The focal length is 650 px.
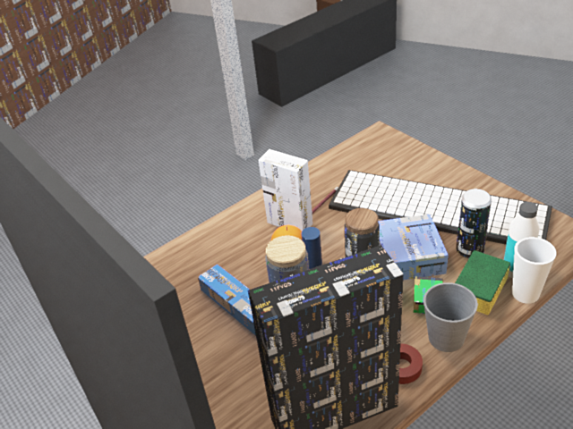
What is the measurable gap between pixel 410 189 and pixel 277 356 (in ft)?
2.186

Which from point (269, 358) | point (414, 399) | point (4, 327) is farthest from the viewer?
point (4, 327)

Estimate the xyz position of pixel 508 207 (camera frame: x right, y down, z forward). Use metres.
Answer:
(0.448, -0.014, 1.322)

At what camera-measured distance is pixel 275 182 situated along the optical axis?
4.217 feet

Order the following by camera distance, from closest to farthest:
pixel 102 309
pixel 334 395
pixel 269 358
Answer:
pixel 102 309 < pixel 269 358 < pixel 334 395

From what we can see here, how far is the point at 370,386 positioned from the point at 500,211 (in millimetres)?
541

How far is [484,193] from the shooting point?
1182 millimetres

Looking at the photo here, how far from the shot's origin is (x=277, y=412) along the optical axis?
3.023 ft

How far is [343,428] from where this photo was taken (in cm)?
99.8

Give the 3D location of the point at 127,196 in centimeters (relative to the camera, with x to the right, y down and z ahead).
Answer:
(-70.7, -8.2, 291.1)

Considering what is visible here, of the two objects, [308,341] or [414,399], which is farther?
[414,399]

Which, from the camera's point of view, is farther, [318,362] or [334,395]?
[334,395]

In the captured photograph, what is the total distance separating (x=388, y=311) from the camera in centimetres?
86.2

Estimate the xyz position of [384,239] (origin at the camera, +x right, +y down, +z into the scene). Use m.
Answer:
(0.185, 0.046, 1.236)

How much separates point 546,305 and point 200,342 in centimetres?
150.6

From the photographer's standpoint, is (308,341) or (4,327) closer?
(308,341)

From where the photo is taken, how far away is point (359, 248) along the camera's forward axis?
1.143m

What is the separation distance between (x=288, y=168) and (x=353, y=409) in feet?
1.551

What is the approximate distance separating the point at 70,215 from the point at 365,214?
0.637 meters

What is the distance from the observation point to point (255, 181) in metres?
2.909

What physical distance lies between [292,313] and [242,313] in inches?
14.37

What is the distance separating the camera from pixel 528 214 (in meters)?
1.110

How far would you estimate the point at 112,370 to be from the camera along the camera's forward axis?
890 millimetres
